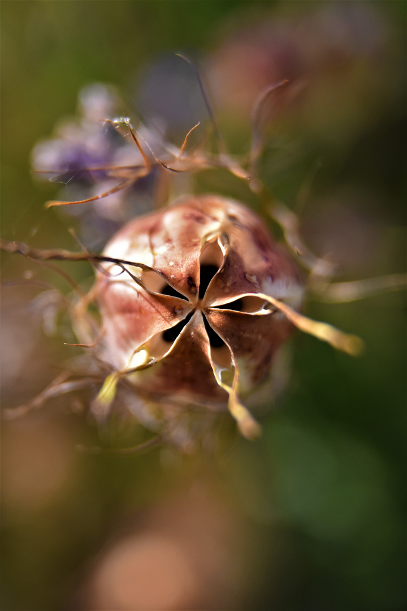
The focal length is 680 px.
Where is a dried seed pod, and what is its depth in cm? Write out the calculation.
Position in the image: (196, 305)
Endpoints: (181, 404), (208, 197)
Size in pixels = √((208 − 181)² + (404 − 197)²) = 209 px
Real size ≈ 2.0 cm
Depth = focal length × real size / size in pixels = 680 × 2.0 / 209 = 6.5 cm
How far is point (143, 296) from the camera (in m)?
0.06
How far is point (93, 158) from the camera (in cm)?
8.6
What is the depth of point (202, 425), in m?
0.08
